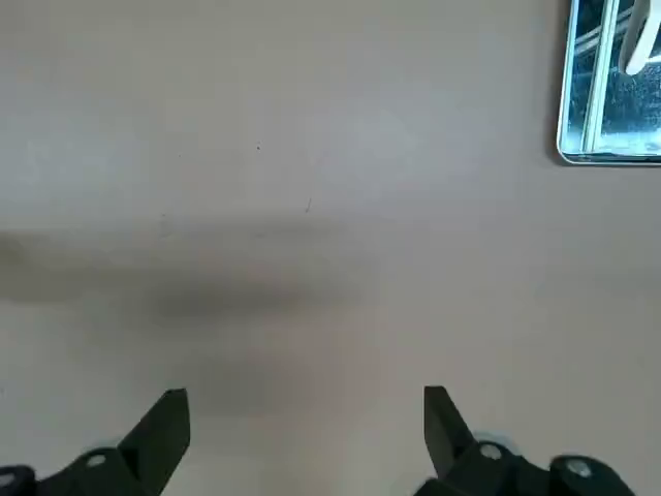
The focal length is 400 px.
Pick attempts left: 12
Could you estimate how far the bare tabletop at (311, 155) is from the camera (inches)? Format: JSON
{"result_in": 20.2}
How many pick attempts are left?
12 pick attempts
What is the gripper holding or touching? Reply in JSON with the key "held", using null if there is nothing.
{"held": null}
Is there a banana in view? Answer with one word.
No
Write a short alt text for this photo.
Two black gripper fingers reach over a pale, mostly empty surface with part of a shiny bluish object in the top right corner.
